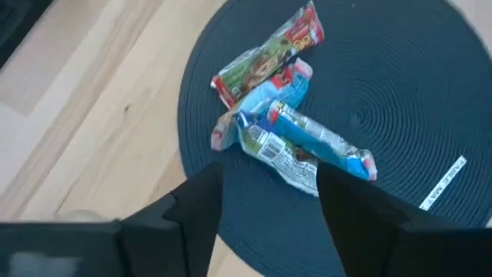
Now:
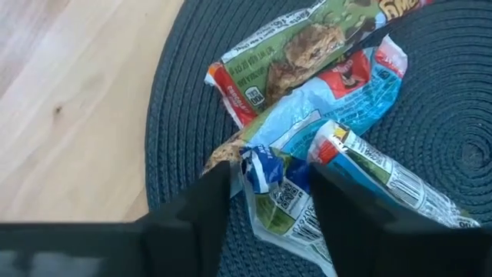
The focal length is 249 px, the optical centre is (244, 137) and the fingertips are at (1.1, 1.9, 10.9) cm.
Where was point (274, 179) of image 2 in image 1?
[250, 125]
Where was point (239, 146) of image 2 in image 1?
[231, 114]
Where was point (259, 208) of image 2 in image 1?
[244, 138]
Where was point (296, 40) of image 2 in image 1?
[254, 62]
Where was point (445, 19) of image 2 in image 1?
[332, 49]
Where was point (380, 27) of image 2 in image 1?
[294, 54]
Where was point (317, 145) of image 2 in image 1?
[270, 113]
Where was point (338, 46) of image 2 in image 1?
[275, 64]
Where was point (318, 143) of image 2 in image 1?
[270, 112]
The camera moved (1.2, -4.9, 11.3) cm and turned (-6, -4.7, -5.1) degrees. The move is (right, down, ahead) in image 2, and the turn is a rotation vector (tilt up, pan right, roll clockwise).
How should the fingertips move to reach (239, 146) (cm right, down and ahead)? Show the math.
In image 1: (231, 114)
Lens distortion: small
Without the rotation = (231, 114) rotated by (6, 4.7, 5.1) degrees = (255, 87)
Parallax in y = 87 − 146 = -59 px
Pixels from centre = 87 − 137 = -50 px
Depth = (focal length × move down − pixels from centre × move ahead) / parallax = (249 × (-4.9) − (-50) × 11.3) / (-59) = (-1220.1 − (-565)) / (-59) = -655.1 / (-59) = 11.1 cm
Right of the camera = (x − centre x) × depth / focal length = (239 − 244) × 11.1 / 249 = -0.2 cm
Down from the camera = (y − centre y) × depth / focal length = (146 − 137) × 11.1 / 249 = 0.4 cm
From the fingertips = (right, down, depth) − fingertips = (-0.2, 0.4, 11.1) − (1.1, 1.9, 10.9) = (-1.3, -1.5, 0.2) cm
If I closed now, would that point be between the fingertips? maybe
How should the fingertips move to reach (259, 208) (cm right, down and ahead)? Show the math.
In image 1: (244, 138)
Lens distortion: small
Without the rotation = (244, 138) rotated by (6, 4.7, 5.1) degrees = (266, 113)
Parallax in y = 113 − 208 = -95 px
Pixels from centre = 113 − 137 = -24 px
Depth = (focal length × move down − pixels from centre × move ahead) / parallax = (249 × (-4.9) − (-24) × 11.3) / (-95) = (-1220.1 − (-271.2)) / (-95) = -948.9 / (-95) = 10.0 cm
Right of the camera = (x − centre x) × depth / focal length = (259 − 244) × 10.0 / 249 = 0.6 cm
Down from the camera = (y − centre y) × depth / focal length = (208 − 137) × 10.0 / 249 = 2.9 cm
From the fingertips = (right, down, depth) − fingertips = (0.6, 2.9, 10.0) − (1.1, 1.9, 10.9) = (-0.5, 1.0, -0.9) cm
If I closed now, would that point be between the fingertips? yes
